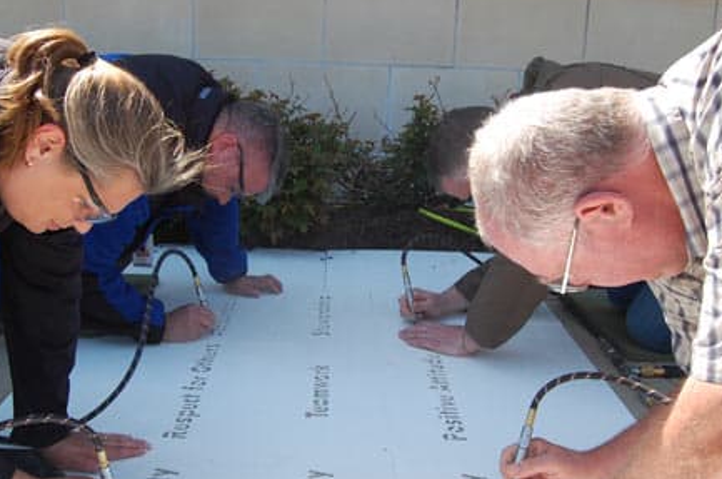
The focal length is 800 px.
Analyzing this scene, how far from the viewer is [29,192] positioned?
1.44m

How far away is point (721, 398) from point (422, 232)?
3.10 metres

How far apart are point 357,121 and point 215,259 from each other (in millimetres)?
1970

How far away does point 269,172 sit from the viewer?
9.03 feet

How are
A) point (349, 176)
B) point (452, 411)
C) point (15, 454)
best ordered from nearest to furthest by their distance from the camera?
point (15, 454), point (452, 411), point (349, 176)

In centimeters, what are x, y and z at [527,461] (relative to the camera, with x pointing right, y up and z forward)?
(37, -49, 178)

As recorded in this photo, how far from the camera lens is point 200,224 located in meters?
3.13

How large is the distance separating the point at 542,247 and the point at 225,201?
173 cm

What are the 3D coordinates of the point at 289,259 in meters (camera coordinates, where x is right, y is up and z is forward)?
(-0.34, -0.10, 3.83)

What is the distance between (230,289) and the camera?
329cm

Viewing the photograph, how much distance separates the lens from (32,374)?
1.81 m

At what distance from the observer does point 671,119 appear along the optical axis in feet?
4.07

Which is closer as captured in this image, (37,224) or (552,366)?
(37,224)

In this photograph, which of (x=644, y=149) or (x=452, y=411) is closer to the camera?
(x=644, y=149)

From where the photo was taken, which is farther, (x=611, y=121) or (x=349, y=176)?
(x=349, y=176)

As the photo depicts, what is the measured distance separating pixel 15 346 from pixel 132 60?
1.26 m

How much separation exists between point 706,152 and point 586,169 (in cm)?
16

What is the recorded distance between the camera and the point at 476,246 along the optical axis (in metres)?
4.16

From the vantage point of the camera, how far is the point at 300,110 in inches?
181

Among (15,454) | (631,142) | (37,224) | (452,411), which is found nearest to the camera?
(631,142)

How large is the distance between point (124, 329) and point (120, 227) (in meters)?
0.35

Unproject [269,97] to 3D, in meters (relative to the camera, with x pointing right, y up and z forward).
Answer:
(-0.51, 0.79, 4.51)

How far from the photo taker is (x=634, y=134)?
1.25 metres
